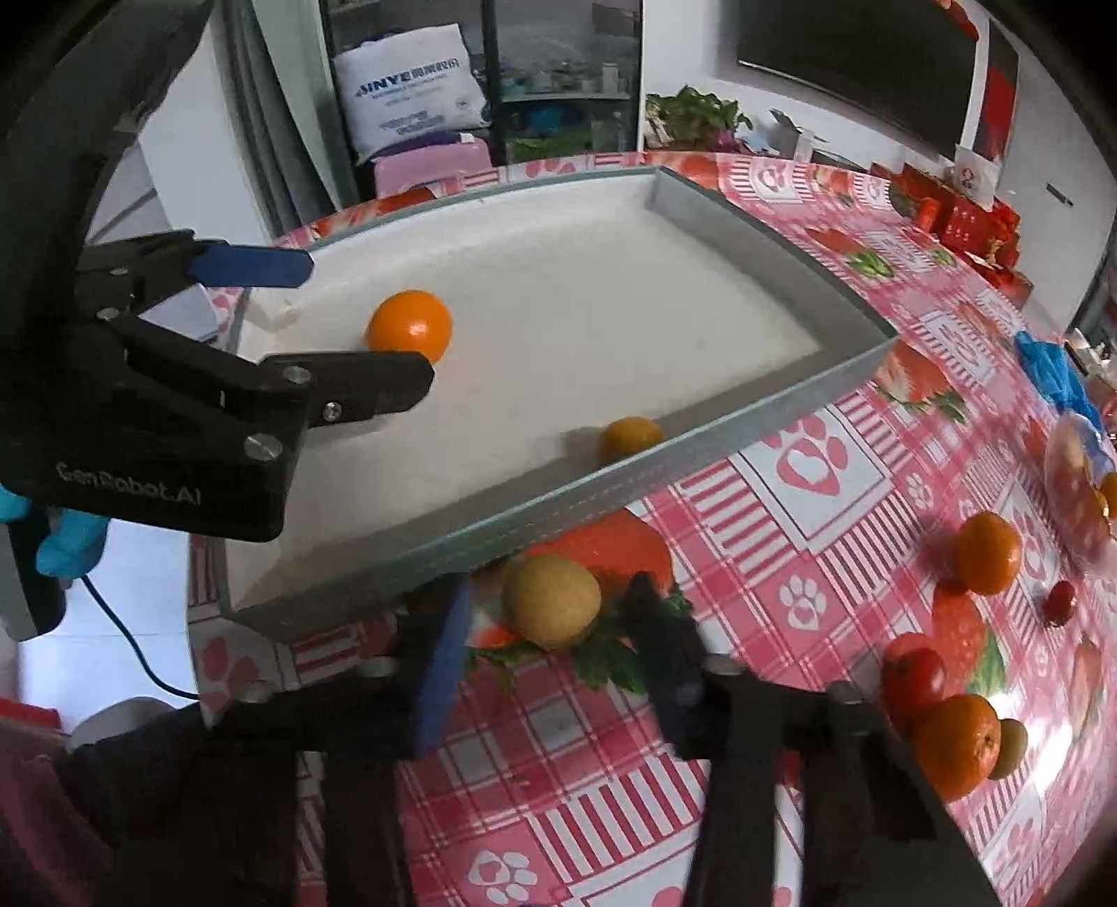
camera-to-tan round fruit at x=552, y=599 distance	10.8 centimetres
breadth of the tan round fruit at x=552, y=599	2.6 centimetres
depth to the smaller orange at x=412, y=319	15.1 centimetres
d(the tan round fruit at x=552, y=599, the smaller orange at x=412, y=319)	11.5 centimetres
